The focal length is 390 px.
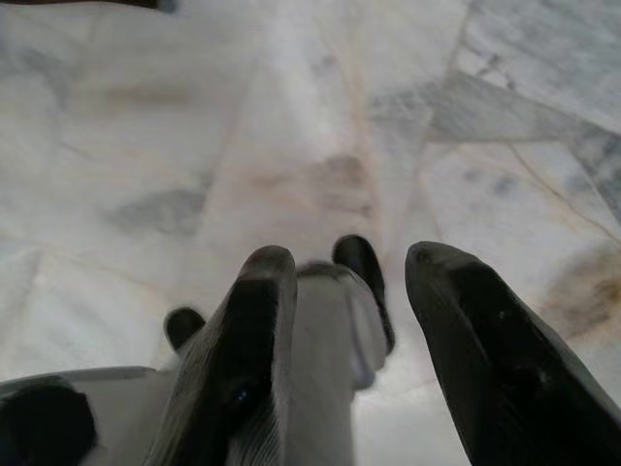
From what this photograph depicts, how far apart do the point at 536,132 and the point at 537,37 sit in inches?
6.07

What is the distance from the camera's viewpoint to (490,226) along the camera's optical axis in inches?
24.13

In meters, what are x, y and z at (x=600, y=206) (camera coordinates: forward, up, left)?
(0.596, 0.038, -0.449)

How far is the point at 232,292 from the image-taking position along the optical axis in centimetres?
7.3

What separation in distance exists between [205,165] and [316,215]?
0.711 ft

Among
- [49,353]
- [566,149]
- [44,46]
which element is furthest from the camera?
[44,46]

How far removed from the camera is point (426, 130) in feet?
2.066

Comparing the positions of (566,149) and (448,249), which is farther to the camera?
(566,149)

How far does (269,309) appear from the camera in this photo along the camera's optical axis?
6.7 centimetres

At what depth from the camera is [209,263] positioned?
0.672 m

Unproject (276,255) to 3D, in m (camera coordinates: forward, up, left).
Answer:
(0.091, -0.006, 0.008)

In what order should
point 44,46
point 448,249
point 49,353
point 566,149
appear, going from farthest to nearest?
1. point 44,46
2. point 49,353
3. point 566,149
4. point 448,249

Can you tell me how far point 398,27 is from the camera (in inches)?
25.38

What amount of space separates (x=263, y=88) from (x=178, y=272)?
0.352 meters

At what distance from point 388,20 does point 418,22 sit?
1.95 inches

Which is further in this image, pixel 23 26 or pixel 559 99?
pixel 23 26

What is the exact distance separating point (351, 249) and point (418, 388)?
24.5 cm

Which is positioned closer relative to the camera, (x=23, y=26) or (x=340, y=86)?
(x=340, y=86)

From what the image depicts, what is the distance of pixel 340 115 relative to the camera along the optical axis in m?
0.651

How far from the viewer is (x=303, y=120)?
661 mm

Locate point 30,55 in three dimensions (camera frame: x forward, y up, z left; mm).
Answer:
(825, 372, 592)

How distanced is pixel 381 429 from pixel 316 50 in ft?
2.083

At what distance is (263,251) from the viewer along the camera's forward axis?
0.094 meters
